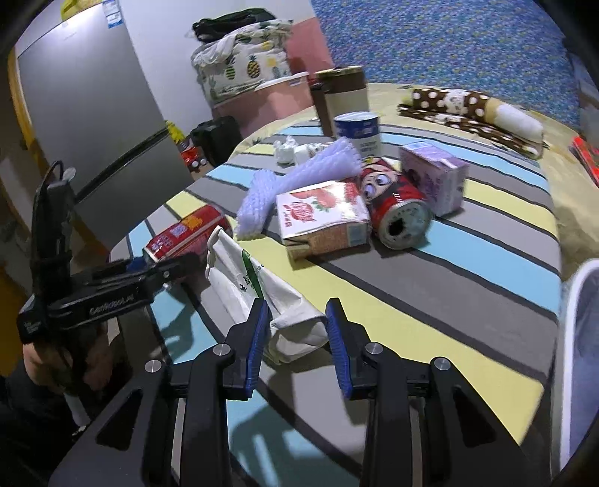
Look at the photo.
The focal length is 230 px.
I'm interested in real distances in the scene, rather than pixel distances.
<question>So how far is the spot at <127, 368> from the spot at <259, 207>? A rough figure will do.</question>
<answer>219 mm</answer>
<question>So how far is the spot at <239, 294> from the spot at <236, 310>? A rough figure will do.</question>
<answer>11 mm</answer>
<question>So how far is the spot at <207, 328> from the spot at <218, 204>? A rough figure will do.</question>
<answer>209 mm</answer>
